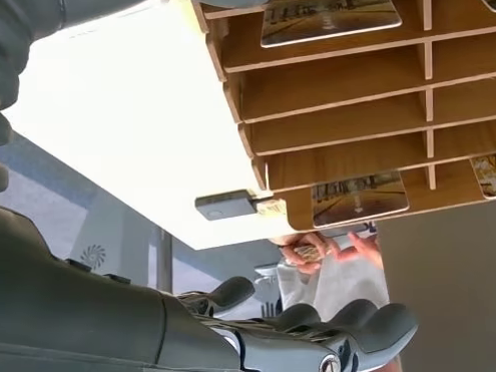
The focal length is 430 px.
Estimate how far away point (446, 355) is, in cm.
33.6
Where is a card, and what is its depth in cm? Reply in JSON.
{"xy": [341, 13], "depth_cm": 16.7}
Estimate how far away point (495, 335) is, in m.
0.337
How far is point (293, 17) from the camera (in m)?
0.172
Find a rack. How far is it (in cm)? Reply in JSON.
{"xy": [400, 83], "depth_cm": 21.2}
